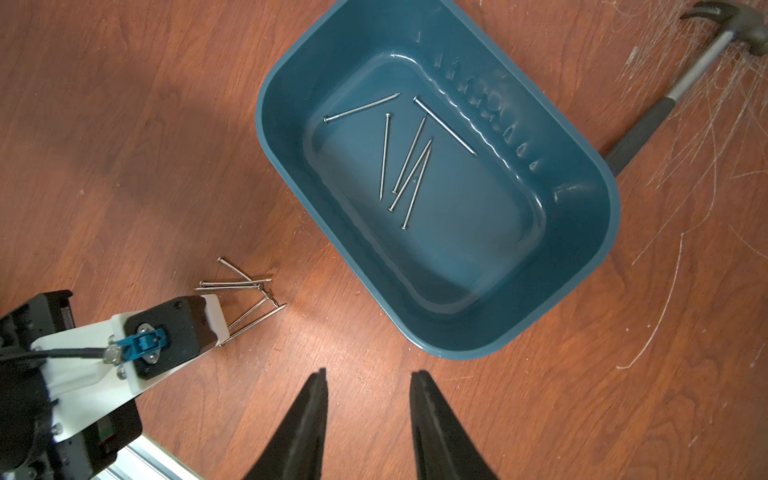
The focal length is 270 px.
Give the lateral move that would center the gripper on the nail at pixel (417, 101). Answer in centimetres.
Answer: 3.6 cm to the right
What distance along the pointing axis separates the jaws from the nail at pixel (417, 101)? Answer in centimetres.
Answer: around 20.3 cm
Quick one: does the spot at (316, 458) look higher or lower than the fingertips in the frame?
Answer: lower
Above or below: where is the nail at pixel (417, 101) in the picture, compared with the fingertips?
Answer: above
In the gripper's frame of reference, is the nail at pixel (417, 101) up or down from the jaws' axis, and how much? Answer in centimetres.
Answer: 8.2 cm up
